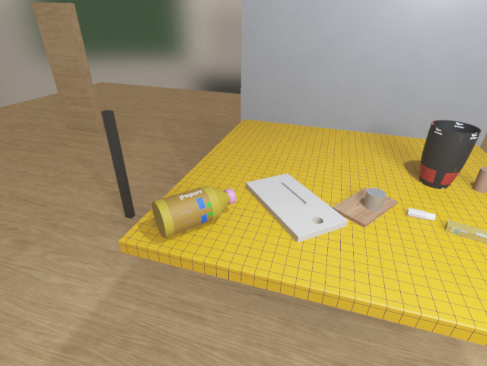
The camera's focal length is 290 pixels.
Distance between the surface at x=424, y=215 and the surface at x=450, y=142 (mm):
175
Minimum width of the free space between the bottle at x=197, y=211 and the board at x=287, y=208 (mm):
64
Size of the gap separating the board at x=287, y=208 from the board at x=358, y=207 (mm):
8
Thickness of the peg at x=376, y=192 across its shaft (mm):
37
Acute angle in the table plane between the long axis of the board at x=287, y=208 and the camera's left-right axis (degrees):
64
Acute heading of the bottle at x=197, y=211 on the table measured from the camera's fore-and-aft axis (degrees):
56
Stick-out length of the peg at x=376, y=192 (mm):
32
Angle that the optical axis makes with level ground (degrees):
30
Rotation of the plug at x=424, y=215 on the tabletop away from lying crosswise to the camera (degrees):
23
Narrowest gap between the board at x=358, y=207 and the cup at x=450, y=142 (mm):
129
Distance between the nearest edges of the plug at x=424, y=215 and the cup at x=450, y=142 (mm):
132
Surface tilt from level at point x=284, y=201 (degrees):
0
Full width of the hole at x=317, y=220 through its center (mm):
21
